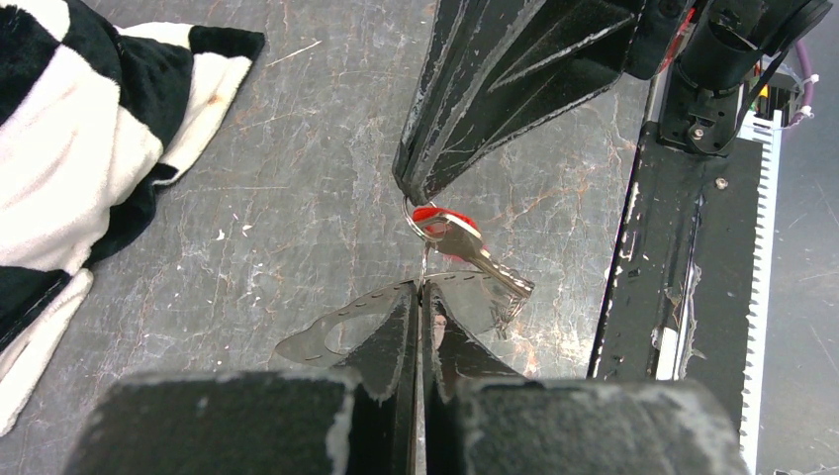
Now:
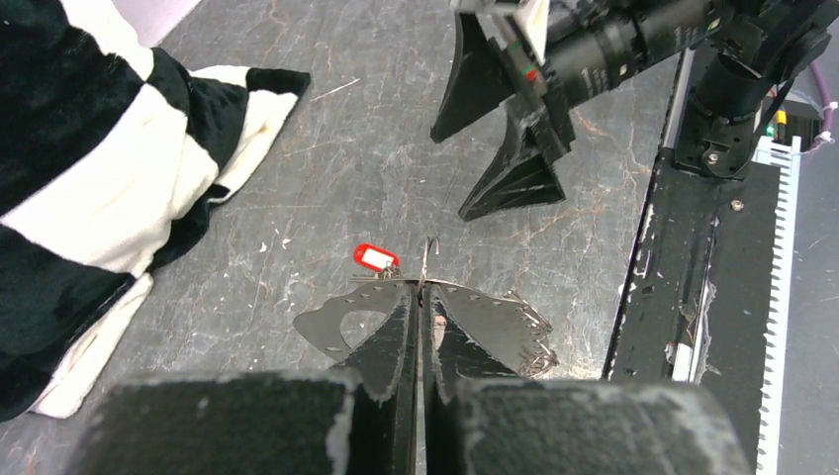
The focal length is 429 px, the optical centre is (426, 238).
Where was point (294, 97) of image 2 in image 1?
[247, 61]
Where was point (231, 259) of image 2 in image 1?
[184, 249]
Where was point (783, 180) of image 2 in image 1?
[765, 156]
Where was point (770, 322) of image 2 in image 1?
[752, 303]
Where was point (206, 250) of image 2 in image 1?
[154, 240]
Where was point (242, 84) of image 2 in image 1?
[185, 45]
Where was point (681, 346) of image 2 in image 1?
[667, 331]
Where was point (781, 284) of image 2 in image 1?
[762, 264]
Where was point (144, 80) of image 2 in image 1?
[60, 41]
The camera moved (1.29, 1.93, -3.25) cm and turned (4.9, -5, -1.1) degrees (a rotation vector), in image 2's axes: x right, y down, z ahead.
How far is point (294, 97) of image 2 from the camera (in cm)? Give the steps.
Same point in image 1: (247, 61)
Lens distortion: small
With the camera's turn undone = (247, 61) rotated by (-4.9, 5, 1.1) degrees = (297, 104)
Shift in y = 104 - 97 = 7 px, too small to triangulate
Depth ~ 53.0 cm
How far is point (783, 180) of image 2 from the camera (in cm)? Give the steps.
Same point in image 1: (765, 156)
Lens distortion: small
With the camera's turn undone = (765, 156) rotated by (-4.9, 5, 1.1) degrees = (827, 196)
Shift in x = 827 - 783 = 44 px
Pixels from centre = 827 - 426 = 401 px
Depth = (focal length * move right - pixels from centre * move ahead) / shift = (429 * 1.29 - 401 * (-3.25)) / 44 = (553.41 - (-1303.25)) / 44 = 1856.66 / 44 = 42.2 cm
